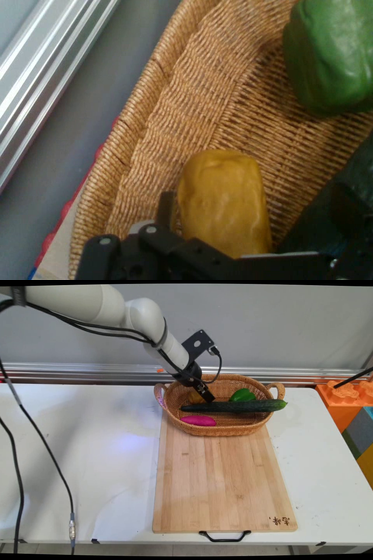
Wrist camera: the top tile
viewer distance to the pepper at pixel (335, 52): 21.9 centimetres
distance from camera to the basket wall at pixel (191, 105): 27.3 centimetres
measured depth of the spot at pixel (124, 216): 24.5 centimetres
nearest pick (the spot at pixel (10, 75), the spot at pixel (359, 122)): The spot at pixel (359, 122)
